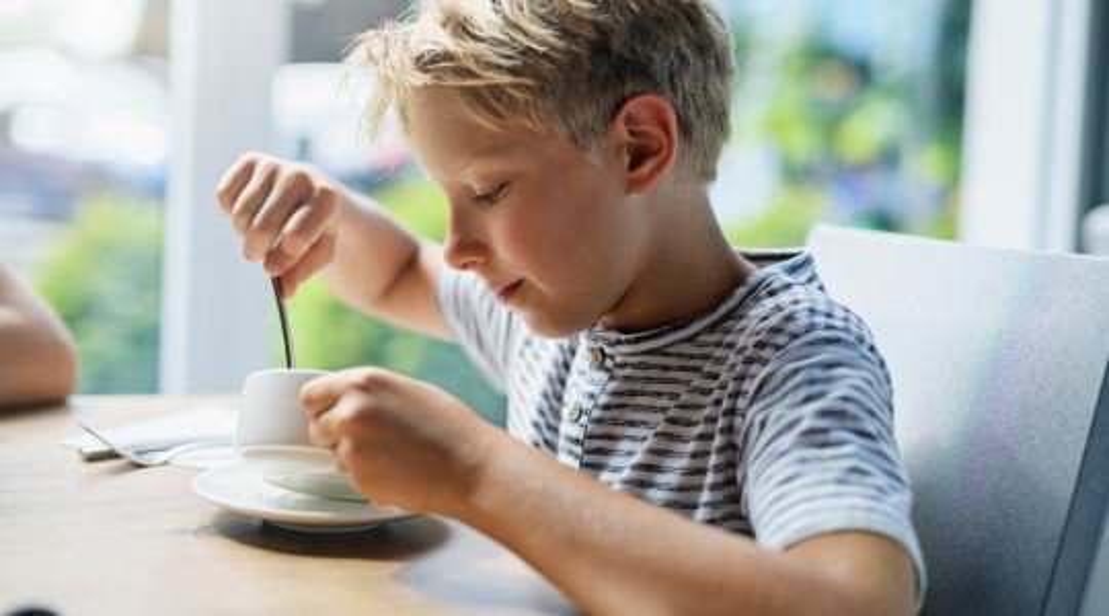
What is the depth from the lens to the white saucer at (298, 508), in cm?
82.2
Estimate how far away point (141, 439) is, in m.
1.018
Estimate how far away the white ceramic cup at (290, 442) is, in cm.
81.6
